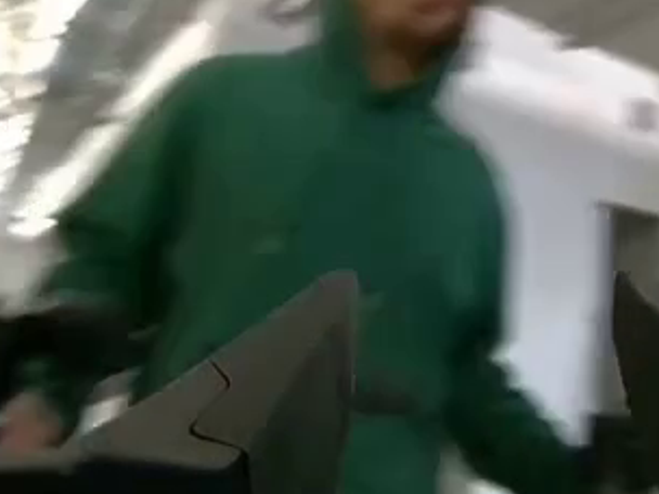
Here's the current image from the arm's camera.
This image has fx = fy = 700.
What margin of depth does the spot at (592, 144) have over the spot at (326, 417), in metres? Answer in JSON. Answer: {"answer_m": 3.57}
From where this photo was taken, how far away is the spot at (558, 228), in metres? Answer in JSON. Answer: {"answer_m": 3.60}
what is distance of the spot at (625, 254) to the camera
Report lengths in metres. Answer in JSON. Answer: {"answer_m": 3.70}
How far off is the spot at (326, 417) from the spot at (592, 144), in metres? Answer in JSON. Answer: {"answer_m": 3.89}
